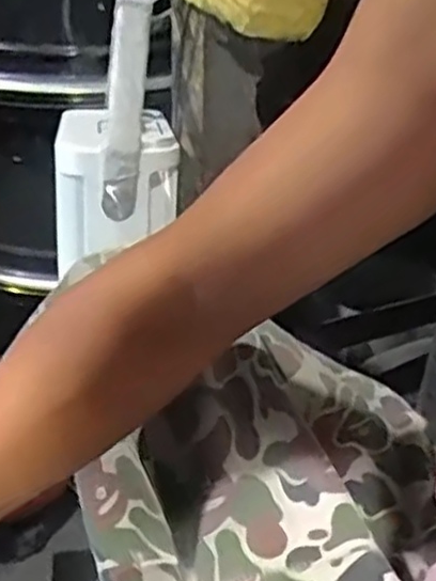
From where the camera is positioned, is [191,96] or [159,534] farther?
[191,96]

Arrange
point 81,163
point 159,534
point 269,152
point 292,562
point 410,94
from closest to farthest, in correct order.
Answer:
point 410,94, point 269,152, point 292,562, point 159,534, point 81,163

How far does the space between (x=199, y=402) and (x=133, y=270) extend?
0.343ft

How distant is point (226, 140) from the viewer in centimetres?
67.5

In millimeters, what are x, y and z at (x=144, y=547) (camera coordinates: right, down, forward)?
(-50, 178, 523)

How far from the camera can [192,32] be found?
625mm

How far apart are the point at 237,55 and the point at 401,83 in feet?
1.236

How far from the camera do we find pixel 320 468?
1.409ft

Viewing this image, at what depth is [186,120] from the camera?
669 millimetres

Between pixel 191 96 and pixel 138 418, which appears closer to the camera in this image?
pixel 138 418

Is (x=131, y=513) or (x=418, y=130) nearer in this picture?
(x=418, y=130)

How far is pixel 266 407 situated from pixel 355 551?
0.106 m

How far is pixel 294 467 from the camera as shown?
0.431m

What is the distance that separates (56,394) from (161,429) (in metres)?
0.087

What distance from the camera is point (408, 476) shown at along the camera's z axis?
1.612ft

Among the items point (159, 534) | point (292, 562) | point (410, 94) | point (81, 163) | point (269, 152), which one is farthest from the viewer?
point (81, 163)

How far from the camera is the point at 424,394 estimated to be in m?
0.808

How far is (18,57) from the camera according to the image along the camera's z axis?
0.779 meters

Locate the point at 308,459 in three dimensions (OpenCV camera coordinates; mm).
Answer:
(51, 95, 434)

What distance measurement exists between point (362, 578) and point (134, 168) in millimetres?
353

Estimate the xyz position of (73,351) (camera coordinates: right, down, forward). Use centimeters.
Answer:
(-7.4, 3.1, 38.9)

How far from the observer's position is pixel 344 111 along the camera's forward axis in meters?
0.319
